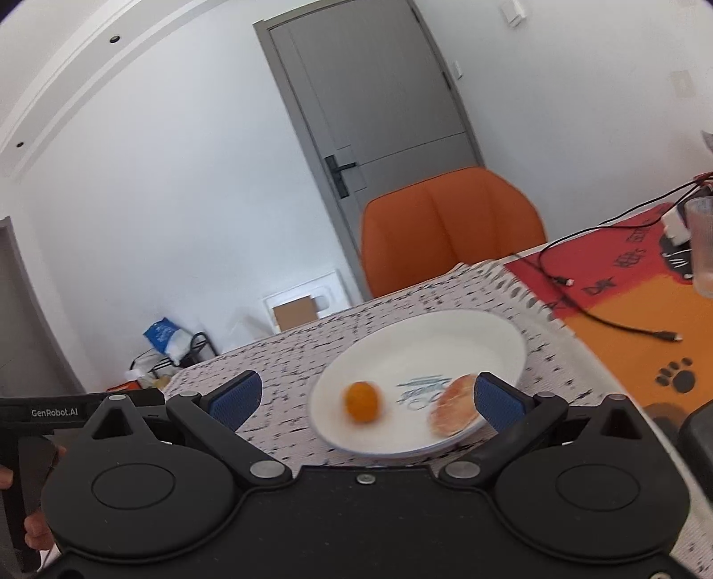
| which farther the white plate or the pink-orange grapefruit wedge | white plate |
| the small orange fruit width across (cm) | 3 |
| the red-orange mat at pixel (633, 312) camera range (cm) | 28 |
